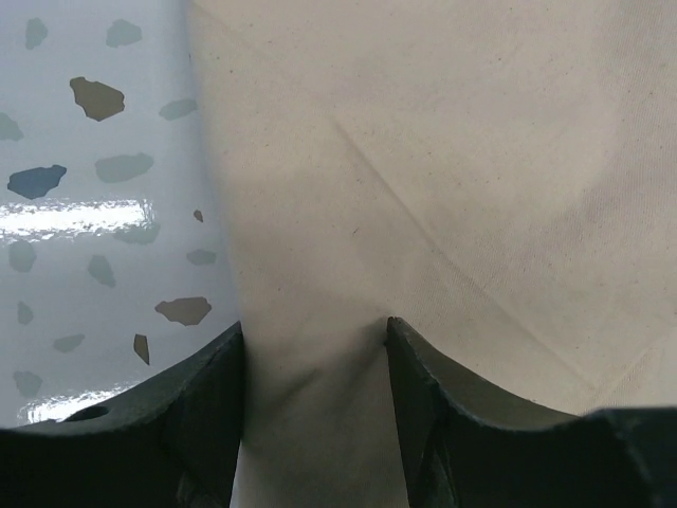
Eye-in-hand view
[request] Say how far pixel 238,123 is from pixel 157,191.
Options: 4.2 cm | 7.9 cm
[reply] 4.2 cm
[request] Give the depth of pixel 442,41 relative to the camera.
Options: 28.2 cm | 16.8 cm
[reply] 16.8 cm
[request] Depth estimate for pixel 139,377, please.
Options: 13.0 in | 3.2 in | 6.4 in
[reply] 6.4 in
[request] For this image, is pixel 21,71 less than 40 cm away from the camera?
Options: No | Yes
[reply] Yes
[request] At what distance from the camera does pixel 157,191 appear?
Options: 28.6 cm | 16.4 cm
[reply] 16.4 cm
